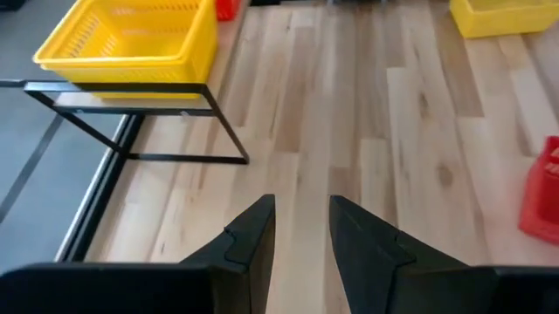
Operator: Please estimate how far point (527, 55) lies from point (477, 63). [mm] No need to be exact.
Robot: 78 mm
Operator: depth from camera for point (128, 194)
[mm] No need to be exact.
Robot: 421 mm
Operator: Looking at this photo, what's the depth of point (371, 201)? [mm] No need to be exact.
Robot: 370 mm
